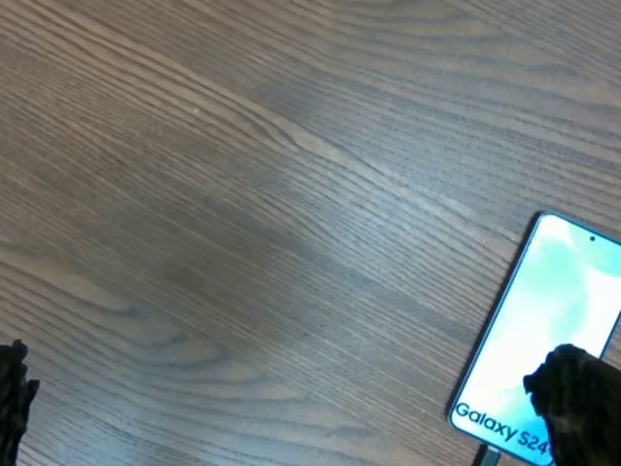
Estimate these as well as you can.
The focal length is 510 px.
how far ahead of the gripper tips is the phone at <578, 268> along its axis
Close to 0.207 metres.
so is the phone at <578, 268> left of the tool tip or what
No.
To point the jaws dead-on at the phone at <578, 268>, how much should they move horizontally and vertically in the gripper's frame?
Move 0.206 metres right and 0.115 metres down.
